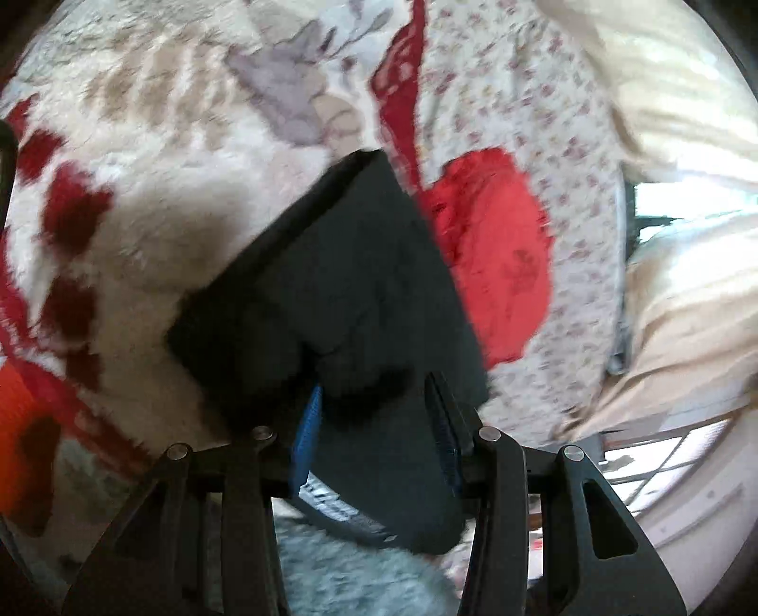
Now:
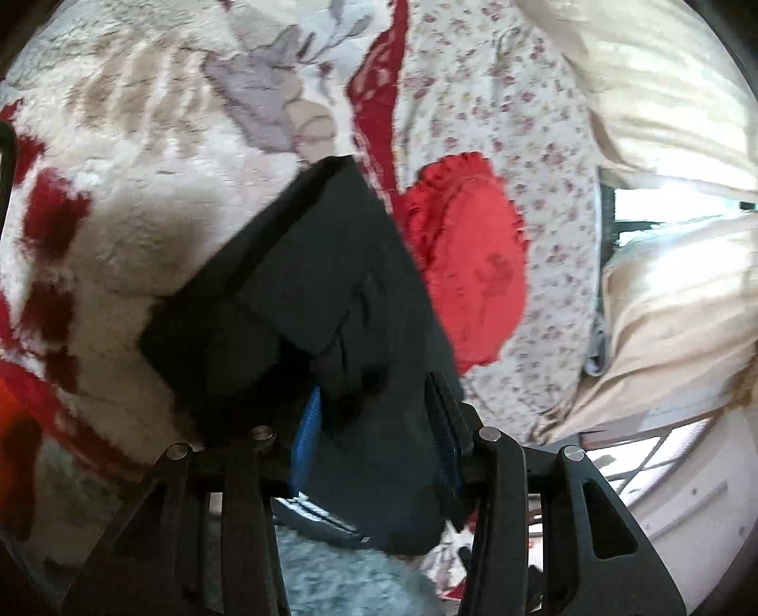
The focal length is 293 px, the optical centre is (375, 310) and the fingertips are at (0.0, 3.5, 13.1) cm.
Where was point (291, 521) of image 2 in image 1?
[319, 521]
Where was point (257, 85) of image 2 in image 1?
[281, 79]
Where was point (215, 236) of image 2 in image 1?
[246, 230]
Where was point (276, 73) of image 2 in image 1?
[299, 68]
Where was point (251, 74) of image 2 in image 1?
[275, 68]
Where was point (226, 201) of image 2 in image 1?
[254, 194]
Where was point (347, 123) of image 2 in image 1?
[371, 118]
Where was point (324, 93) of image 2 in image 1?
[347, 87]
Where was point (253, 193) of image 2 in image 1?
[283, 186]
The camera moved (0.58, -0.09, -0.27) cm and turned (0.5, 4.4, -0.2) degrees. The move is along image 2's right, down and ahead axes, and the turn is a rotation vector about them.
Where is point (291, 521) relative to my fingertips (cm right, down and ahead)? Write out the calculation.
In image 1: (319, 521)
Lens distortion: too large to triangulate
Estimated depth ≈ 13.8 cm
Right of the camera ≈ -5.1 cm
Down from the camera ≈ 12.8 cm
From the fingertips = (right, down, depth) - fingertips = (-5.1, 12.8, 13.8) - (0.0, 3.5, 13.1) = (-5.1, 9.3, 0.7) cm
Is that point where the fingertips would close? no
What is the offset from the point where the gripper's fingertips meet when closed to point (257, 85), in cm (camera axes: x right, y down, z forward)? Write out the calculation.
In image 1: (281, 79)
Lens distortion: too large to triangulate
Estimated depth ≈ 12.9 cm
Right of the camera ≈ -7.2 cm
Down from the camera ≈ -13.8 cm
From the fingertips = (right, down, depth) - fingertips = (-7.2, -13.8, 12.9) - (0.0, 3.5, 13.1) = (-7.2, -17.3, -0.2) cm
Is that point where the fingertips would close? no
